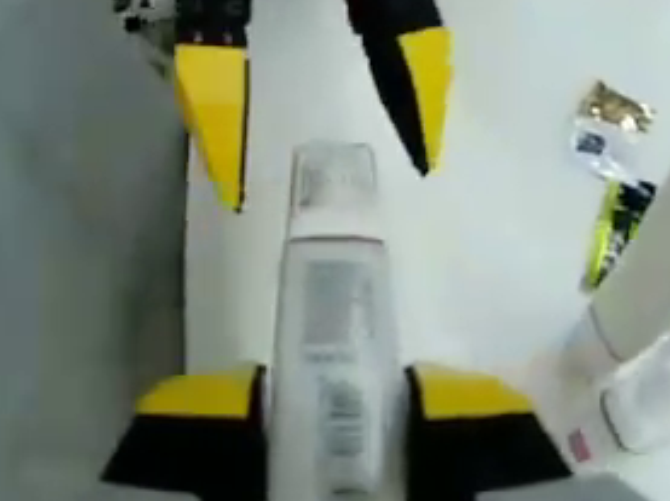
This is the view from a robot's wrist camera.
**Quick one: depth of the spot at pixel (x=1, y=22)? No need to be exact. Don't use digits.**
twenty-two centimetres

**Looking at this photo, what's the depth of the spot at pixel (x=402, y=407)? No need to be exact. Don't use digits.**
ten centimetres

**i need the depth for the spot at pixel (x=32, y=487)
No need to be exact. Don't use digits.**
eighteen centimetres

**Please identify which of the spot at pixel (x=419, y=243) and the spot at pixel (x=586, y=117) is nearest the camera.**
the spot at pixel (x=419, y=243)

